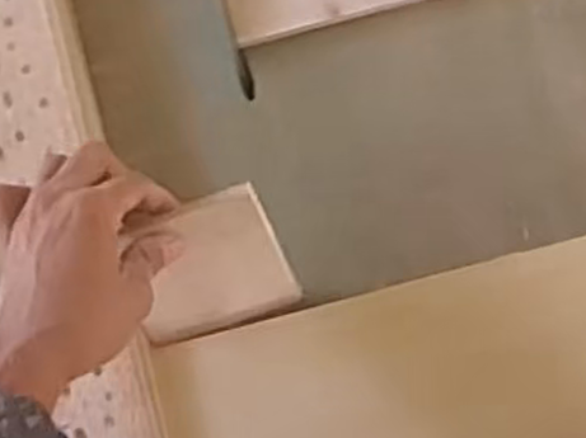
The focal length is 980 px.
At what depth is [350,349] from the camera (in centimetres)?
62.3

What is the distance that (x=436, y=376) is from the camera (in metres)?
0.611

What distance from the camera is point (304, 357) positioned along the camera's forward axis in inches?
24.70

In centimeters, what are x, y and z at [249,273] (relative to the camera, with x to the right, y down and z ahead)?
(-2.6, 3.4, 61.2)

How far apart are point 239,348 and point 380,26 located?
0.232 m

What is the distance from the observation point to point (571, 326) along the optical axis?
593 millimetres

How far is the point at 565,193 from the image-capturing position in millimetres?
630

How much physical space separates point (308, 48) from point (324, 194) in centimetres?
9.7

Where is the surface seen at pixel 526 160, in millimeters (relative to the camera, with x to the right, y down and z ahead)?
(153, -39, 635)

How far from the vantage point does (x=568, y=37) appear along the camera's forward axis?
0.646 meters

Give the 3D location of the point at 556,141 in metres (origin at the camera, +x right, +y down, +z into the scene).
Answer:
(0.172, -0.051, 0.634)

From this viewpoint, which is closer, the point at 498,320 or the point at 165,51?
the point at 498,320

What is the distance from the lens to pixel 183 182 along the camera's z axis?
2.176ft

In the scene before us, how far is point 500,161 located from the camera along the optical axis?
63.8cm

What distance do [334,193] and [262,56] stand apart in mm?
102

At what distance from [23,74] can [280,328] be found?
0.770 feet

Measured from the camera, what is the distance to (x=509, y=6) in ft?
2.139

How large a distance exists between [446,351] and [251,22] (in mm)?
250

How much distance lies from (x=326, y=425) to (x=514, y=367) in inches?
4.98

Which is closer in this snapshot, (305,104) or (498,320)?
(498,320)
